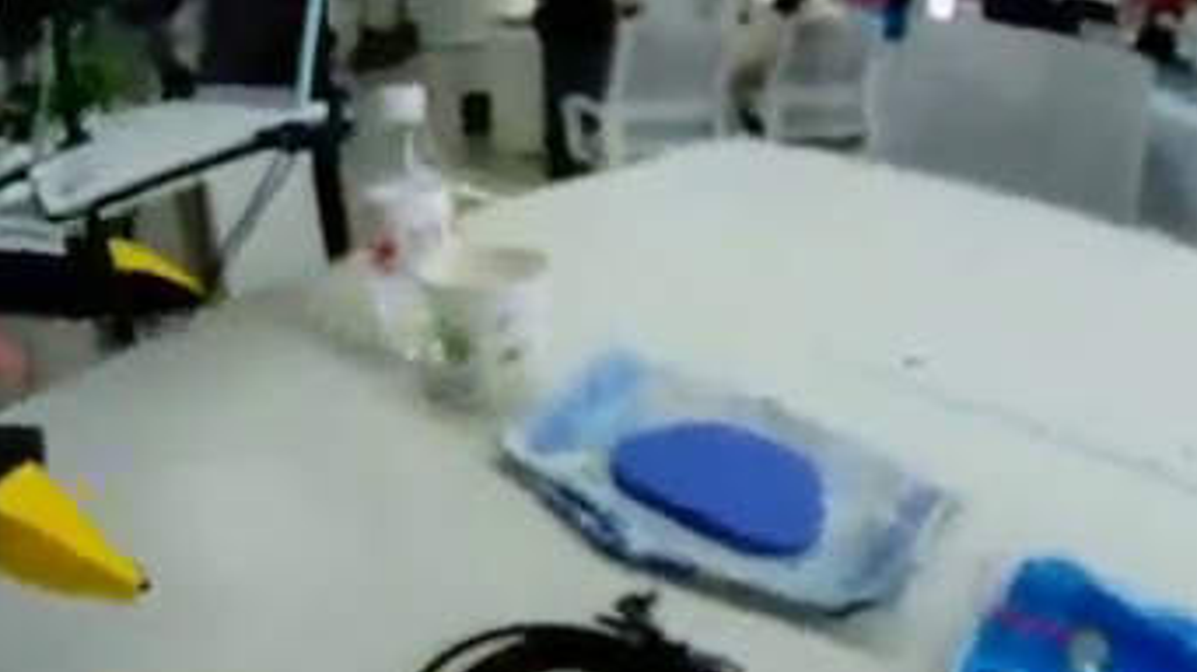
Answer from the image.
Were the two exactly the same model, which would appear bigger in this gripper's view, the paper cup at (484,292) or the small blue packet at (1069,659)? the small blue packet
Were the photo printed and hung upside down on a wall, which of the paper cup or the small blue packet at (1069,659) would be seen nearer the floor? the paper cup
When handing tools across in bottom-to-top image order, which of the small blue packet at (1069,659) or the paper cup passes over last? the paper cup
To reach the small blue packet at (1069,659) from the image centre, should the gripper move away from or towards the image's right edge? towards
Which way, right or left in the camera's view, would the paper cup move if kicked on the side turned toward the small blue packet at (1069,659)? left
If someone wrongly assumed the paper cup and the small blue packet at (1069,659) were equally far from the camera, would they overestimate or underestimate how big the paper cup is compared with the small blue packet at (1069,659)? underestimate
